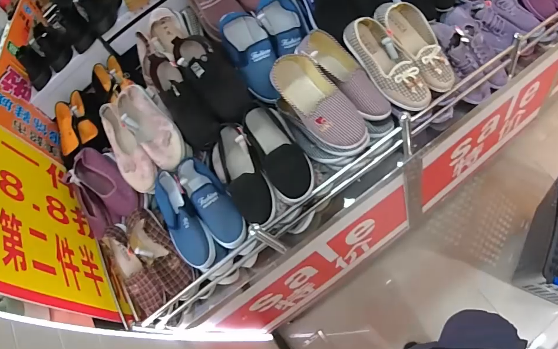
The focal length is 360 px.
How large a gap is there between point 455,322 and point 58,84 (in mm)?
1282

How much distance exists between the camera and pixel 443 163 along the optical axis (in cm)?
95.5

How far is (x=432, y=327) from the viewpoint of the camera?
129.5 centimetres

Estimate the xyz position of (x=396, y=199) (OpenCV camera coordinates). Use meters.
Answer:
(0.326, 0.071, 0.975)

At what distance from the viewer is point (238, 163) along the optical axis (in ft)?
2.467

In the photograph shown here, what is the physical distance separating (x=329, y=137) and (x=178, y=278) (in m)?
0.451

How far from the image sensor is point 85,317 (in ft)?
2.156

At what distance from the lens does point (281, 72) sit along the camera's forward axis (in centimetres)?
71.8

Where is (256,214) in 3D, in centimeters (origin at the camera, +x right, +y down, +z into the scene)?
(-4.6, 8.2, 74.3)

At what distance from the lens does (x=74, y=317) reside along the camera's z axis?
633mm

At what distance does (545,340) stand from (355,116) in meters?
4.605

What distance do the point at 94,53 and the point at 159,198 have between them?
19.79 inches

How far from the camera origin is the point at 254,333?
1.179 m

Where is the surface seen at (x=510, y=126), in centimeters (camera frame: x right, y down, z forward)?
(81.5, -18.3, 110.0)

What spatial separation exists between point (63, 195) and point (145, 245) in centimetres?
31.0

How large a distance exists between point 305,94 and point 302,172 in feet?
0.502

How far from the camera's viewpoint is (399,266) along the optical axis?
1.360 metres

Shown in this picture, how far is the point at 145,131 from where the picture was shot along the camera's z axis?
2.614ft
